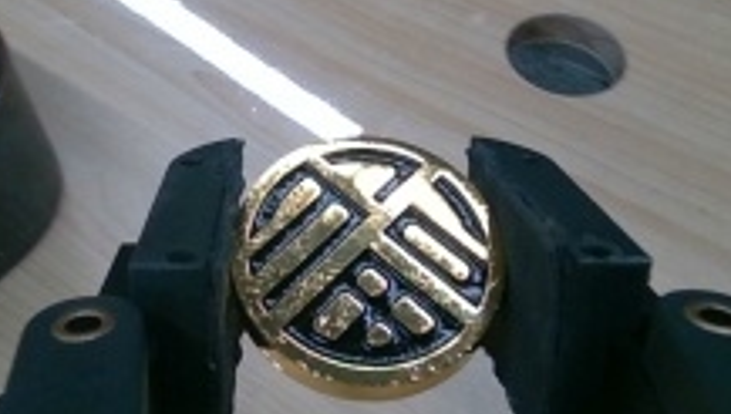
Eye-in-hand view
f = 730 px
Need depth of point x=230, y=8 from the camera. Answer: Approximately 327 millimeters
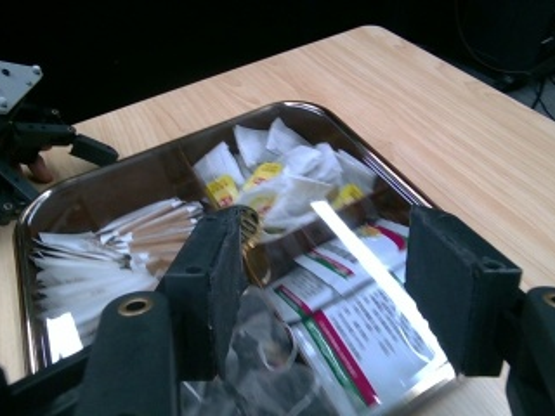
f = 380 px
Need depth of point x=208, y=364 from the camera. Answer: Approximately 74 millimeters
